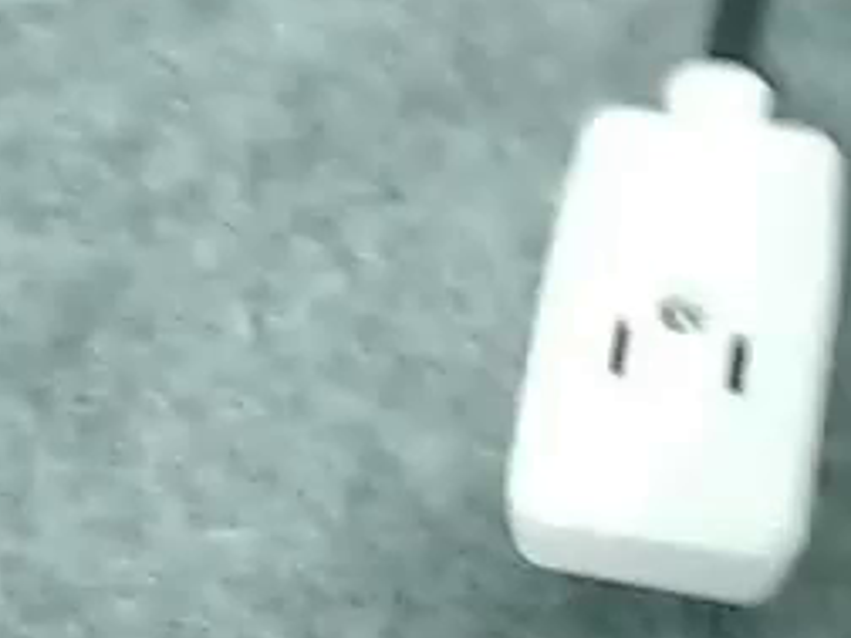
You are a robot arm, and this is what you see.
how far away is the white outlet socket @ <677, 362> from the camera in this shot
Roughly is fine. Around 15 centimetres.
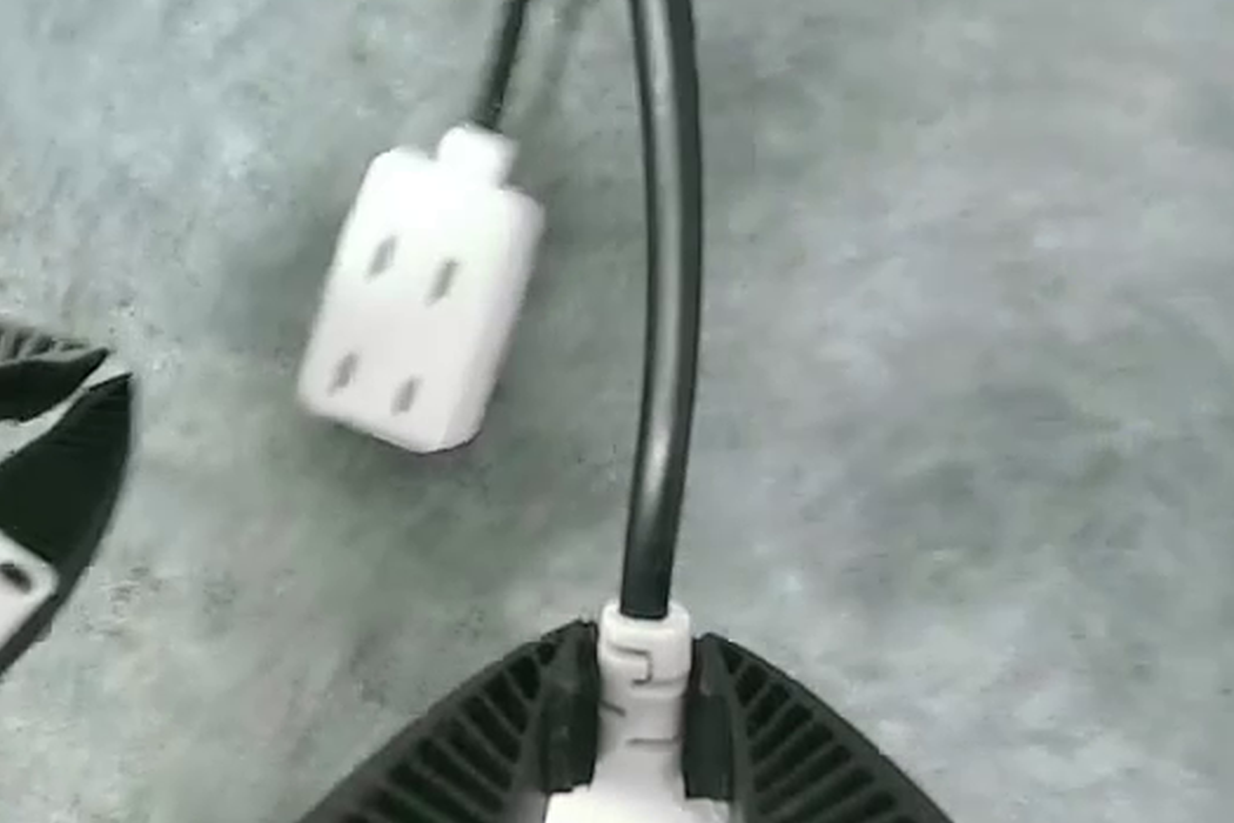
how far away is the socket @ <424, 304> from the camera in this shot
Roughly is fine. Around 19 centimetres.
